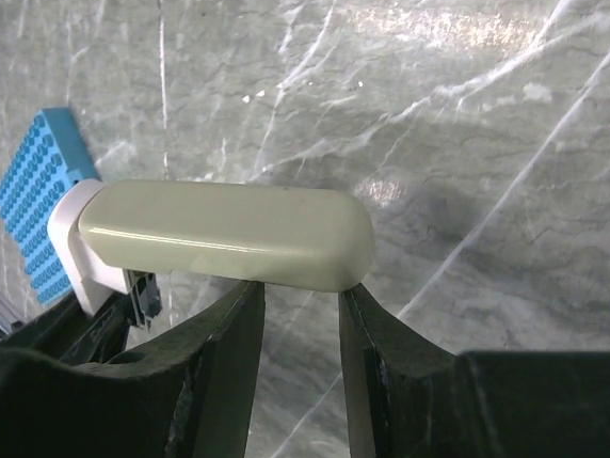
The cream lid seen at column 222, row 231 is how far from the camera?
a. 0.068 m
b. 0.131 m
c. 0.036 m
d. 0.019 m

b

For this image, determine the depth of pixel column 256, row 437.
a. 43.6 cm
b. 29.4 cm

b

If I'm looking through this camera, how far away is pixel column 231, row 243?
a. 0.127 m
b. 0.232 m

a

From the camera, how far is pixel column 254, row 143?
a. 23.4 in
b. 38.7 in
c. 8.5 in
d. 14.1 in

c

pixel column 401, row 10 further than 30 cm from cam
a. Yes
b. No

b

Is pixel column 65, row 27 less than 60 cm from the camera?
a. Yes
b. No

a

